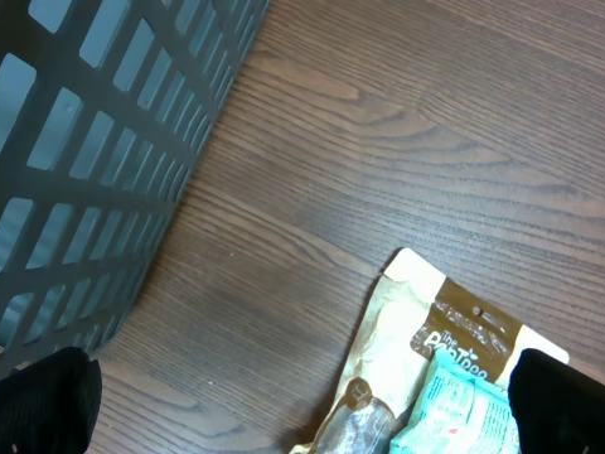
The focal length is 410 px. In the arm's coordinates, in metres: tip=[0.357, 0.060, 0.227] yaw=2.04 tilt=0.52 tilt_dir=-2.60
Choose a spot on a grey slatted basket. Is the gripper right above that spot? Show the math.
Grey slatted basket: at (68, 197)
Where the gripper would land: (301, 288)
Offset right in the picture ≈ -0.090 m
Offset up in the picture ≈ 0.049 m
Picture right, in the arm's axes = (cos(yaw), sin(yaw)) = (cos(2.04), sin(2.04)) = (-0.452, 0.892)
Picture up, in the arm's axes = (-sin(yaw), cos(yaw)) = (-0.892, -0.452)
Move = offset right · picture right + offset up · picture up = -0.090 · (-0.452, 0.892) + 0.049 · (-0.892, -0.452) = (-0.003, -0.102) m
Goal = tip + move = (0.357, 0.060) + (-0.003, -0.102) = (0.354, -0.042) m
Length of the move = √((-0.003)² + (-0.102)²) = 0.102 m
Lined up (within 0.02 m)? 0.102 ≥ 0.02, so no
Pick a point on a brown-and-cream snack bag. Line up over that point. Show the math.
Brown-and-cream snack bag: at (427, 315)
Where the gripper would land: (301, 288)
Offset right in the picture ≈ 0.095 m
Offset up in the picture ≈ -0.019 m
Picture right, in the arm's axes = (cos(yaw), sin(yaw)) = (cos(2.04), sin(2.04)) = (-0.452, 0.892)
Picture up, in the arm's axes = (-sin(yaw), cos(yaw)) = (-0.892, -0.452)
Move = offset right · picture right + offset up · picture up = 0.095 · (-0.452, 0.892) + (-0.019) · (-0.892, -0.452) = (-0.026, 0.093) m
Goal = tip + move = (0.357, 0.060) + (-0.026, 0.093) = (0.331, 0.153) m
Length of the move = √((-0.026)² + 0.093²) = 0.097 m
Lined up before the move (within 0.02 m)? 0.097 ≥ 0.02, so no
